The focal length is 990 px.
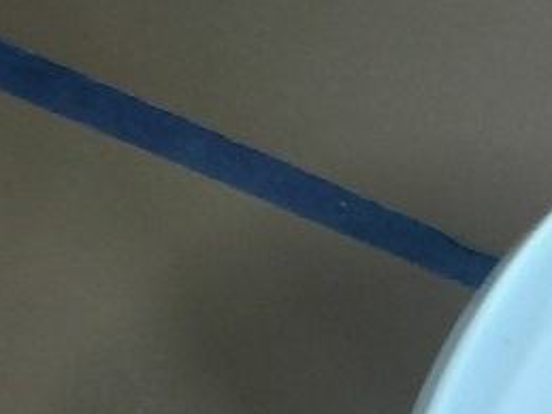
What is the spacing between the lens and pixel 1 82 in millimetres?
192

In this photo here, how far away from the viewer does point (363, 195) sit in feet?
0.694

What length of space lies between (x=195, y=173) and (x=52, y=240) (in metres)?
0.031

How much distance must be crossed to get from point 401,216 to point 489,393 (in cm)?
4.9

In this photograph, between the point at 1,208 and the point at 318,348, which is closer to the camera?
the point at 1,208

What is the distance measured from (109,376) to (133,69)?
6.3 centimetres

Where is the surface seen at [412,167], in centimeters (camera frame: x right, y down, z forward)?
(2.9, -0.8, 21.2)

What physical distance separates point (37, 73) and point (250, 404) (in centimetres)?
8.2

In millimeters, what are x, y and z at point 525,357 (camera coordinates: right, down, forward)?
(45, 27, 180)

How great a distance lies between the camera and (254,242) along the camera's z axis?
0.680 feet

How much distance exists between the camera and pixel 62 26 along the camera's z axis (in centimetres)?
19.1

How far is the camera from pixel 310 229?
8.26 inches

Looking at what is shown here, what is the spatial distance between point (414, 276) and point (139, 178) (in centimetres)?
6.4

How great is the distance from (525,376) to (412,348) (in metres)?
0.044

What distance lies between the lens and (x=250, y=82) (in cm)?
20.1

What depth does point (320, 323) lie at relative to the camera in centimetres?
21.5

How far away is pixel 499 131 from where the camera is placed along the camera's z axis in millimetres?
215

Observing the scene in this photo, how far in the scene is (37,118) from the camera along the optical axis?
19.4 cm

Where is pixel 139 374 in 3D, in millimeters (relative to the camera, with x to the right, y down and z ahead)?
(-28, 34, 207)
